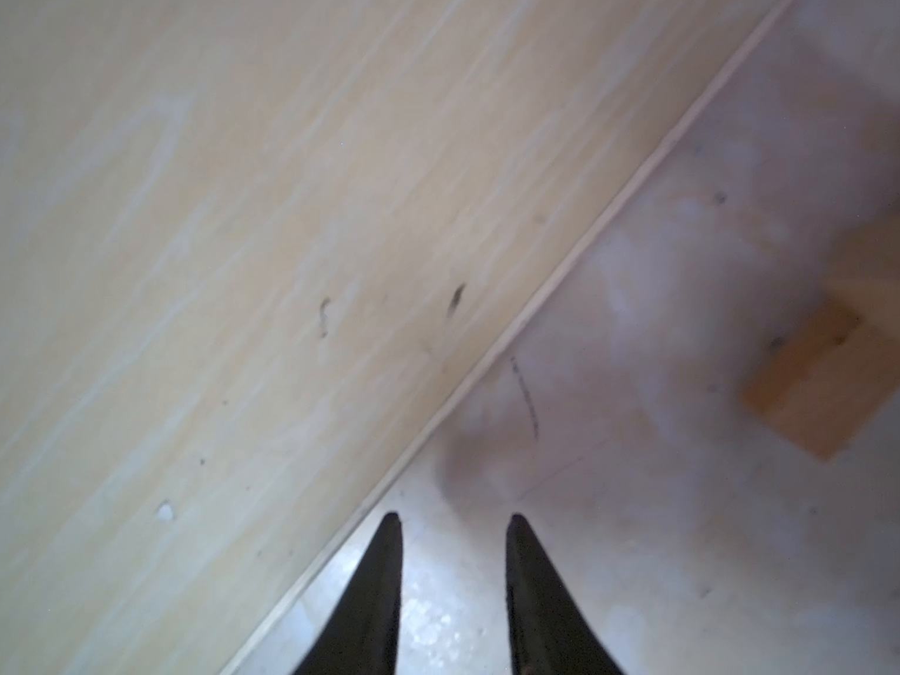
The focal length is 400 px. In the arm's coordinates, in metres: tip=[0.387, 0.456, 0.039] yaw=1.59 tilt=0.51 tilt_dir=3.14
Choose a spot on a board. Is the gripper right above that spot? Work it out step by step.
Board: pixel (236, 194)
Where the gripper would land: (447, 504)
Gap right in the image ≈ -0.053 m
Gap up in the image ≈ 0.079 m
Image right, in the arm's axes = (cos(yaw), sin(yaw)) = (cos(1.59), sin(1.59)) = (-0.019, 1.000)
Image up, in the arm's axes = (-sin(yaw), cos(yaw)) = (-1.000, -0.019)
Move = gap right · image right + gap up · image up = -0.053 · (-0.019, 1.000) + 0.079 · (-1.000, -0.019) = (-0.078, -0.055) m
New position = tip + move = (0.387, 0.456) + (-0.078, -0.055) = (0.309, 0.401) m
Distance to move = √((-0.078)² + (-0.055)²) = 0.095 m
Lined up (within 0.02 m)? 0.095 ≥ 0.02, so no
